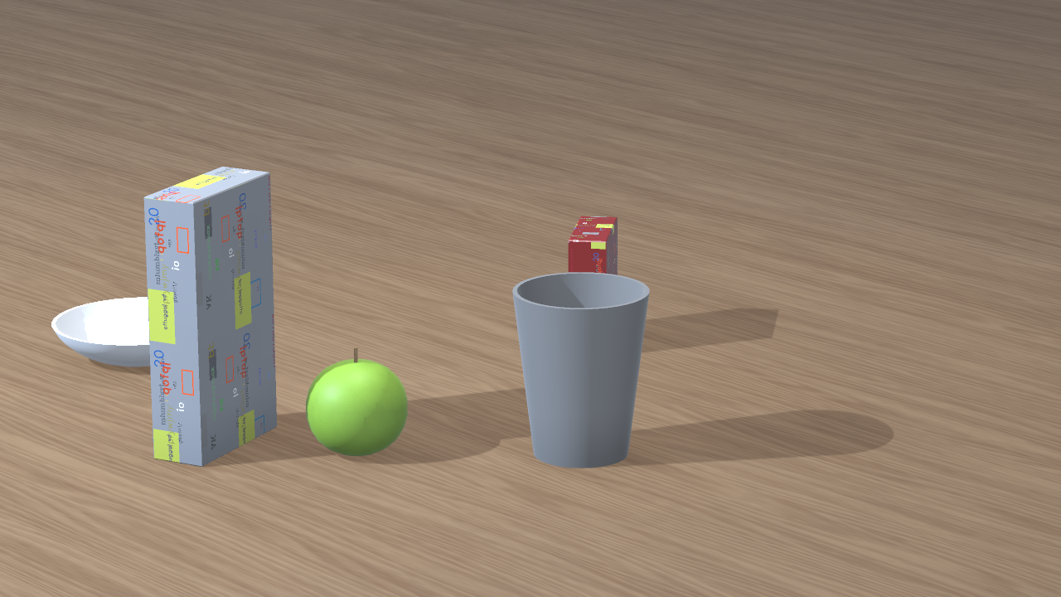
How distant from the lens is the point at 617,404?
6.936 feet

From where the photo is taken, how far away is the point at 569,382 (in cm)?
210.0

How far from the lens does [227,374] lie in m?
2.142

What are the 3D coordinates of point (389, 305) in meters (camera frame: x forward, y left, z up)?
(2.502, 0.110, -0.006)

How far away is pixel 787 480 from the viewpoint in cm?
209.8

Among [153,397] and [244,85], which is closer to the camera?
[153,397]

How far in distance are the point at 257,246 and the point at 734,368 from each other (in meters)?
0.389

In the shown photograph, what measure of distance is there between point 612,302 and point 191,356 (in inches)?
11.26

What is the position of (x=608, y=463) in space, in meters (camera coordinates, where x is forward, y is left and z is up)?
(2.128, -0.052, -0.110)

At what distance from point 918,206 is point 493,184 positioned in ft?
1.256

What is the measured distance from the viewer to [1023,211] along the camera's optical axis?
2.780 meters

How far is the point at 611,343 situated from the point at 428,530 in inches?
7.28

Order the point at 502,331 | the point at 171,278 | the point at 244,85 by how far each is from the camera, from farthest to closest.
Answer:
1. the point at 244,85
2. the point at 502,331
3. the point at 171,278

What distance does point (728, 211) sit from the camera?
9.141 ft

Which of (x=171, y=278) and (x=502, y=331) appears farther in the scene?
(x=502, y=331)

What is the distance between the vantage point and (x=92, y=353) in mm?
2323

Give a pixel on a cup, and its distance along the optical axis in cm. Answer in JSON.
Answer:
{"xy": [580, 364], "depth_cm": 209.4}

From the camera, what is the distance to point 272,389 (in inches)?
86.49
